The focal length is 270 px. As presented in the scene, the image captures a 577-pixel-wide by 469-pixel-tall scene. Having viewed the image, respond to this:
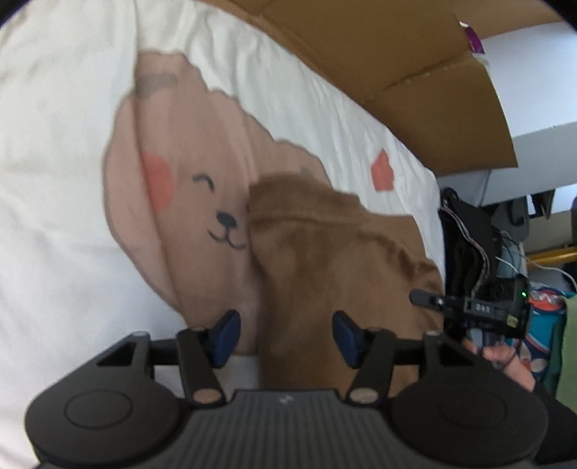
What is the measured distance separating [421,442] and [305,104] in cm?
26.8

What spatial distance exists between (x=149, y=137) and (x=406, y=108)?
36.2 cm

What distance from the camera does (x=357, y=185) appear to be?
27.4 centimetres

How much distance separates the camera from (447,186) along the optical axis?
0.478 m

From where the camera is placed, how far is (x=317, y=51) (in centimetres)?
28.1

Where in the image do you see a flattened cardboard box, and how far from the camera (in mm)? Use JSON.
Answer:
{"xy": [415, 72], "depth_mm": 275}

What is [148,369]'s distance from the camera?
71mm

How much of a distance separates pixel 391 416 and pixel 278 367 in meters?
0.106

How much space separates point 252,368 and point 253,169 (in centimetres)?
12.8

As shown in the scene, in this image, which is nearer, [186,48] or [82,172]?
[82,172]

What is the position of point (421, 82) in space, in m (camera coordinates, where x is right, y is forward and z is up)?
(0.187, 0.278, 0.232)

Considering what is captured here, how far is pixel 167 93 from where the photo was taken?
0.445 feet

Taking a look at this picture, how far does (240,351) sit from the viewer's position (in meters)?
0.150

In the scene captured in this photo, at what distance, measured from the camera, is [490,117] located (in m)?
0.278

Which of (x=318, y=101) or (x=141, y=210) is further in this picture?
(x=318, y=101)

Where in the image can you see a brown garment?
(325, 249)

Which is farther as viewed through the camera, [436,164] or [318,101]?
[436,164]

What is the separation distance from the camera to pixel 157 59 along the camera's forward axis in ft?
0.429

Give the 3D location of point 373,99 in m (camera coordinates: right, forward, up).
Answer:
(0.129, 0.336, 0.225)

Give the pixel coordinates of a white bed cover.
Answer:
(54, 217)
